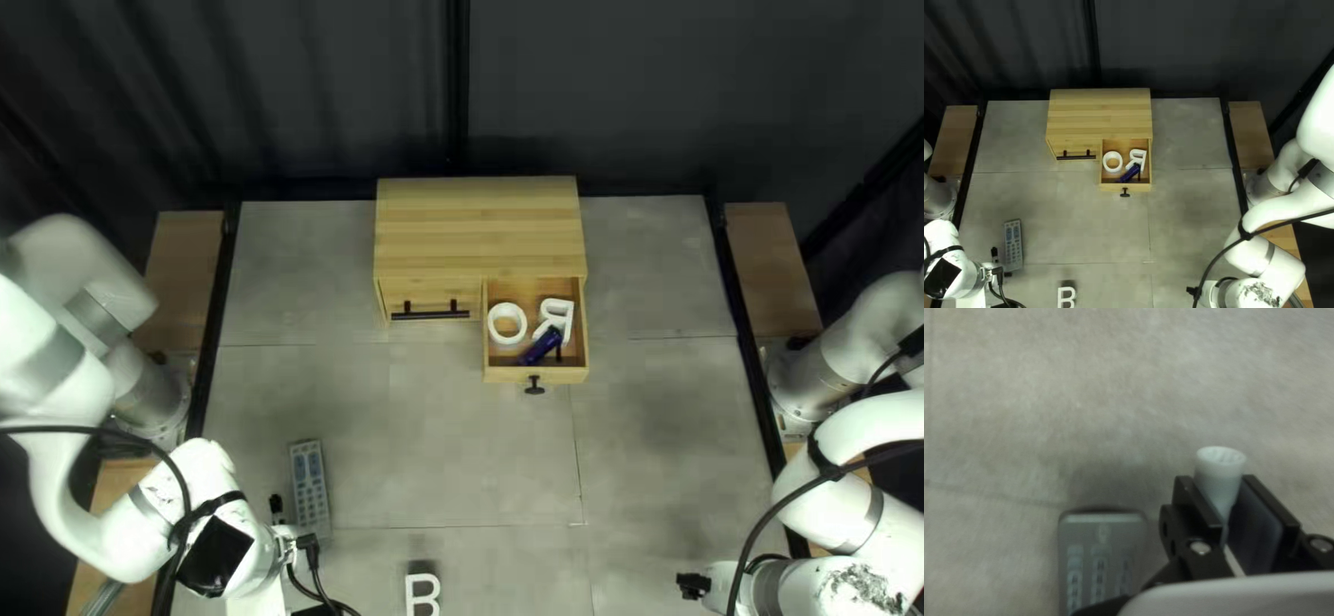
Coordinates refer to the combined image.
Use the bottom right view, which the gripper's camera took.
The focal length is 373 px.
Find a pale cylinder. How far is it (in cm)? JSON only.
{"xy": [1219, 463], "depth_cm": 14.2}
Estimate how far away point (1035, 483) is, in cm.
20.3
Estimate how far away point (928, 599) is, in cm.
25.0
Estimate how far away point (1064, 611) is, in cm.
23.4
